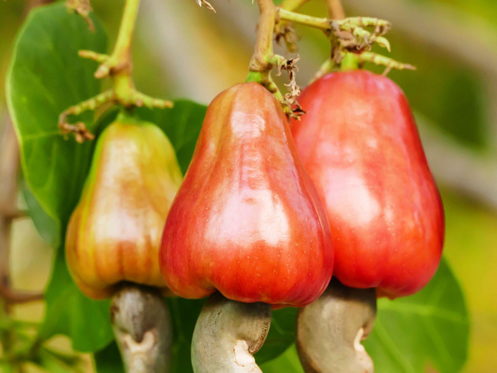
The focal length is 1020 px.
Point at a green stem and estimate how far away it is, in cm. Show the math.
Location: (329, 22)
Opposite edges: (279, 18), (388, 24)
Size in the image = √((388 − 279)² + (24 − 18)²) = 109 px
Physical size ≈ 3.5 cm
Depth = focal length × physical size / size in the image = 1020 × 3.5 / 109 = 32.8 cm
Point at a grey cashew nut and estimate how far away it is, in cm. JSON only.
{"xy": [142, 339], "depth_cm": 33.7}
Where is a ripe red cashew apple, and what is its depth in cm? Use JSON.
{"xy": [246, 218], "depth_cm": 28.7}
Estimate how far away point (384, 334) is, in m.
0.454
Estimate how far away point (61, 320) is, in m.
0.410
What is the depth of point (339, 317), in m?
0.323
